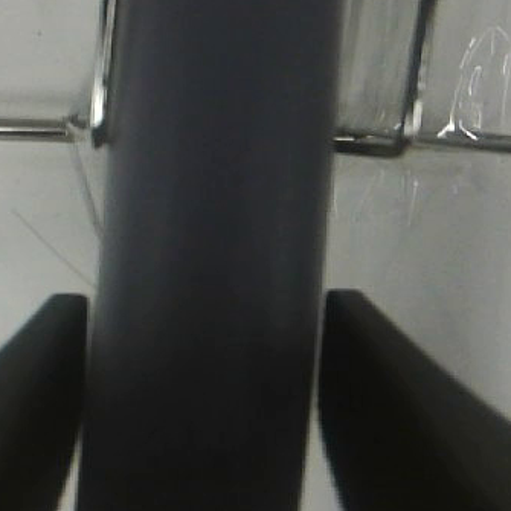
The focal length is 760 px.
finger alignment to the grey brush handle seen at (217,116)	right by 0.00 metres and up by 0.04 metres
